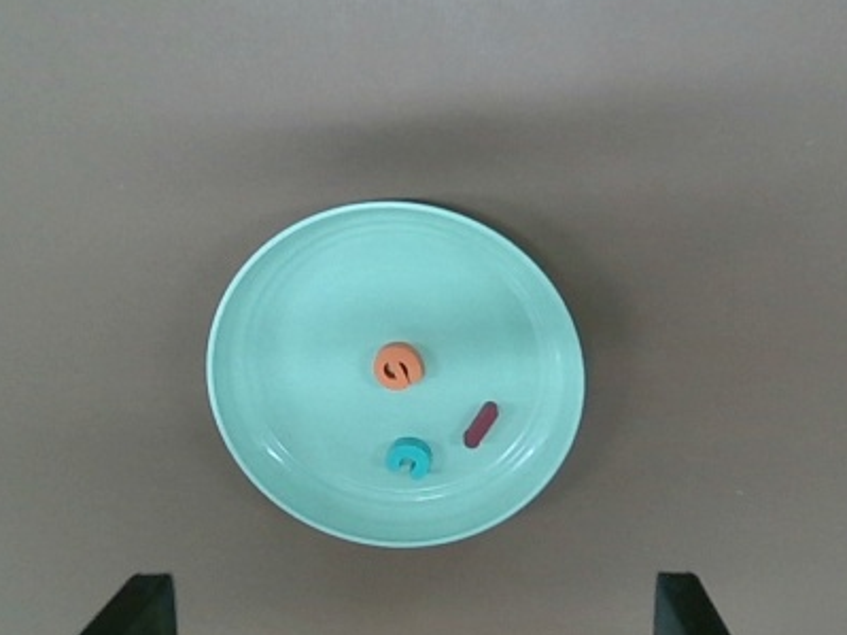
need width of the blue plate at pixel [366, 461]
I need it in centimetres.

19.5cm

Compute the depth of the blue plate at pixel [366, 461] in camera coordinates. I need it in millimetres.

466mm

